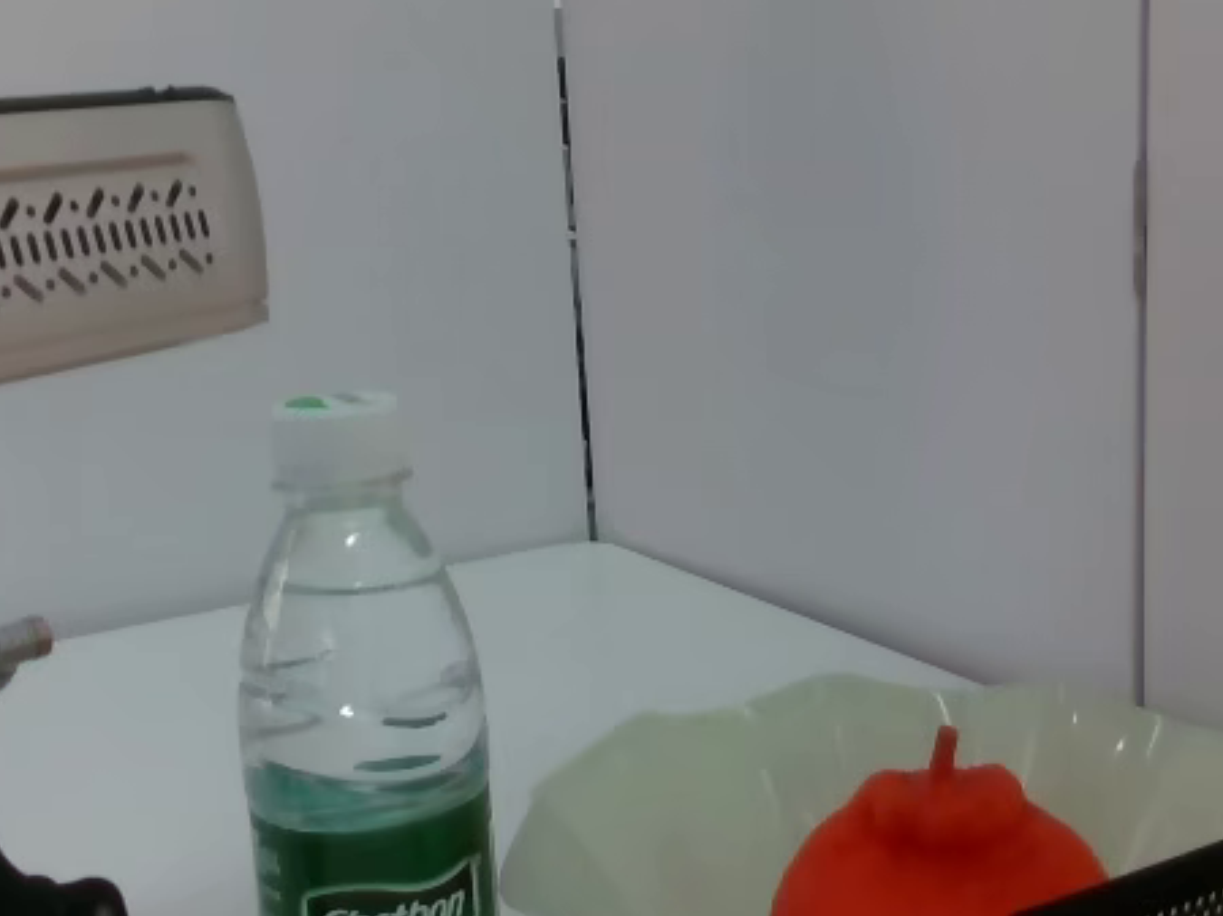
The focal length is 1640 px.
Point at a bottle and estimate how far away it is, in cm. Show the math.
Pixel: (368, 776)
Endpoints: (245, 765), (484, 749)
Span in pixels = √((484 - 245)² + (765 - 749)²) = 240 px
Physical span ≈ 5.7 cm
Depth = focal length × physical span / span in pixels = 1640 × 5.7 / 240 = 39.0 cm
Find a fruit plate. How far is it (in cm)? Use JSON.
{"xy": [650, 852], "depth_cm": 47.9}
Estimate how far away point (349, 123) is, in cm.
88.2
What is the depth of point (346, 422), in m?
0.378
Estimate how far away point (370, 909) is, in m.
0.384
